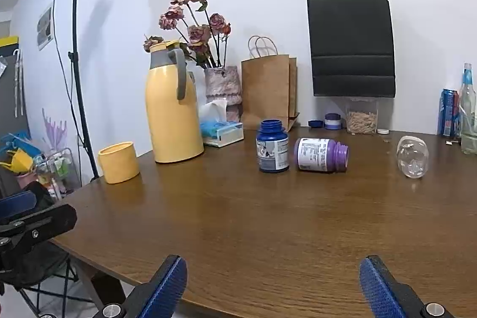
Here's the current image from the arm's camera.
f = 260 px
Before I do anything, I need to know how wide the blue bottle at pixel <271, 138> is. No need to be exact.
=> around 6cm
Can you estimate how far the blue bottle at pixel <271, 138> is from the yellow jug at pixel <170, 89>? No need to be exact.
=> around 28cm
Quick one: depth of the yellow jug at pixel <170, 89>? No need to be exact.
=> around 55cm
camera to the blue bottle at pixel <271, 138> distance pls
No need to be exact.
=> around 49cm
